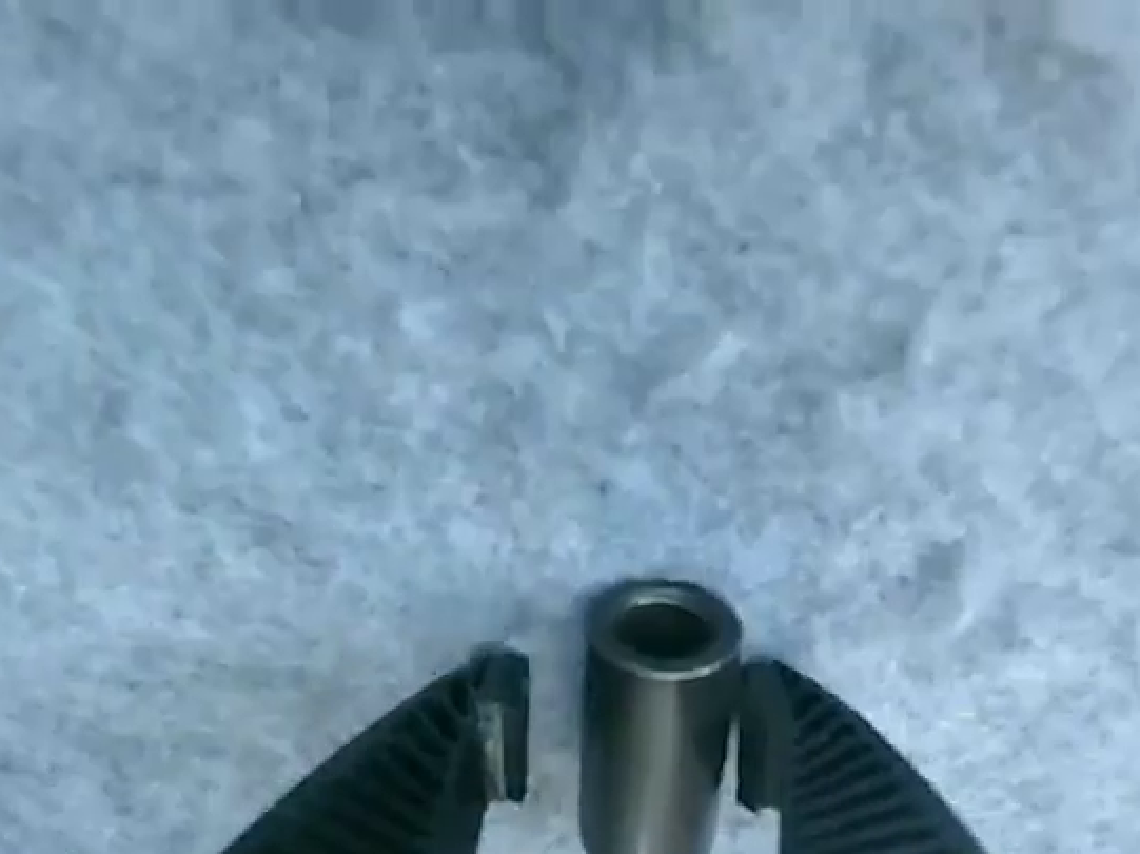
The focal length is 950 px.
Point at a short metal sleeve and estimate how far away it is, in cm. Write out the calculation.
Position in the image: (658, 739)
Edges: (584, 728), (728, 734)
Size in the image = sqrt((728 - 584)**2 + (734 - 728)**2) = 144 px
True size ~ 1.7 cm
Distance = focal length * true size / size in the image = 950 * 1.7 / 144 = 11.2 cm
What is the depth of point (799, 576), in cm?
11.9
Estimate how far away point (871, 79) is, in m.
0.09
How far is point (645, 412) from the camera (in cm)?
10.9
